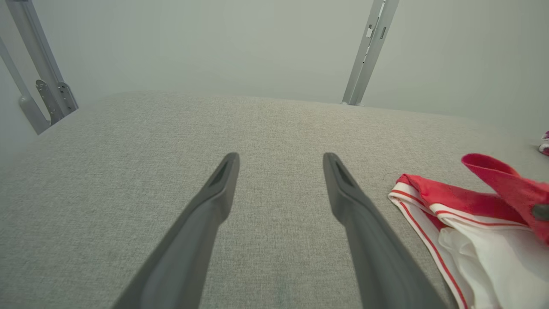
Can the camera see the garment right now? Yes or no?
yes

please estimate depth for the spot at [216, 257]
I'd say 16.6 centimetres.

Work out how far the spot at [375, 46] is from the camera's viewpoint.
Close to 67.3 centimetres.

